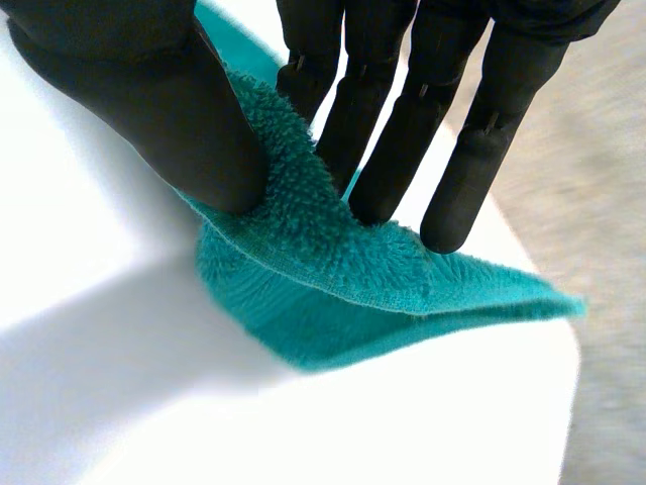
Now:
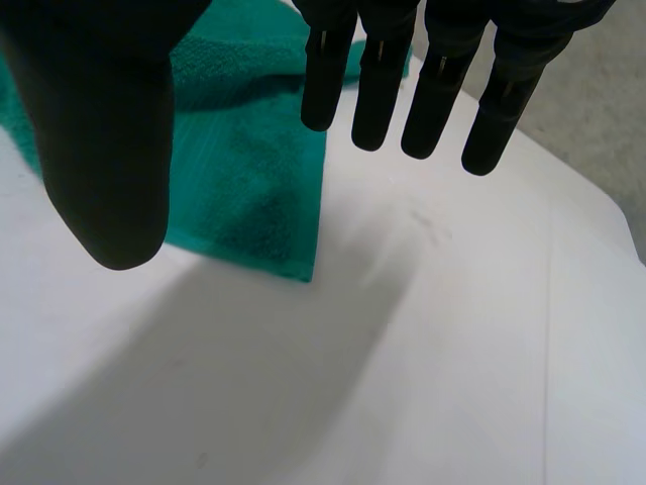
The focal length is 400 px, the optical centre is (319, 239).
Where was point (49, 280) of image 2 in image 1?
[147, 326]
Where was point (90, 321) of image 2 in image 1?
[163, 363]
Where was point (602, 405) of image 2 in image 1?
out of view
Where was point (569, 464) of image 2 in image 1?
out of view
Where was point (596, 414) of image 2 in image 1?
out of view
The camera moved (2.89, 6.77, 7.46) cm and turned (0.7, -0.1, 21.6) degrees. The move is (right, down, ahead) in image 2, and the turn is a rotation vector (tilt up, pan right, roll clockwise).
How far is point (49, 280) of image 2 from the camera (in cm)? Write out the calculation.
Match in image 1: (147, 326)
Lens distortion: small
Corrected for the turn = (147, 326) rotated by (-0.7, 0.1, -21.6) degrees = (192, 388)
Shift in x = 192 - 49 = 143 px
Pixels from centre = 192 - 319 = -127 px
Depth = (focal length * move right - pixels from centre * move ahead) / shift = (400 * 2.89 - (-127) * 7.46) / 143 = (1156 - (-947.42)) / 143 = 2103.42 / 143 = 14.7 cm
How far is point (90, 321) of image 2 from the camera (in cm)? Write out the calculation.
Match in image 1: (163, 363)
Lens distortion: small
Corrected for the turn = (163, 363) rotated by (-0.7, 0.1, -21.6) degrees = (221, 417)
Shift in x = 221 - 90 = 131 px
Pixels from centre = 221 - 319 = -98 px
Depth = (focal length * move right - pixels from centre * move ahead) / shift = (400 * 2.89 - (-98) * 7.46) / 131 = (1156 - (-731.08)) / 131 = 1887.08 / 131 = 14.4 cm
